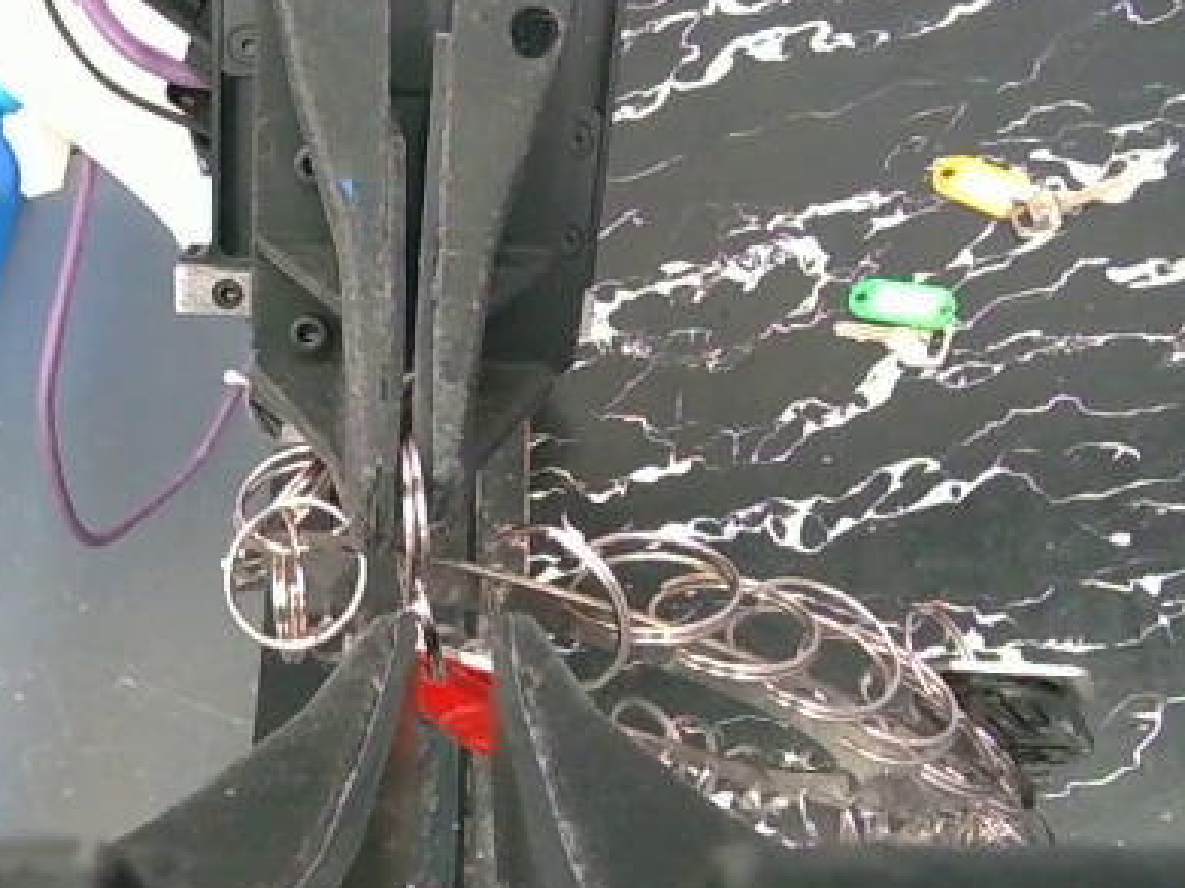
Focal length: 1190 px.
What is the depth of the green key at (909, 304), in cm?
54.4
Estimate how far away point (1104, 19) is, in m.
0.563
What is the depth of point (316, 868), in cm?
7.1
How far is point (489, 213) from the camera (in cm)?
16.7
